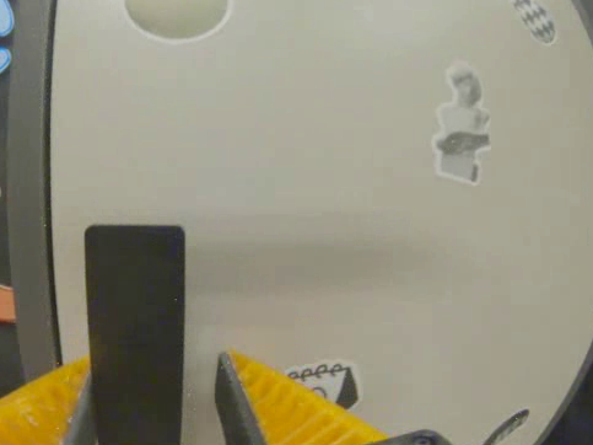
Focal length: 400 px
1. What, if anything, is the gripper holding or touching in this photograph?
Possibly the black rectangular piece
2. what is distance of the spot at column 176, row 0 to the camera
5.6 inches
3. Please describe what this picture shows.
The picture shows a pale, smooth surface with several white-edged stickers and a black rectangular piece, with the yellow-orange and black parts of a gripper visible along the bottom edge.
4. How far away does the spot at pixel column 391, row 167 sit from the point where this was shot?
6.9 inches
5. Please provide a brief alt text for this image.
Gripper before a pale, stickered surface
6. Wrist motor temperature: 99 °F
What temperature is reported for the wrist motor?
99 °F
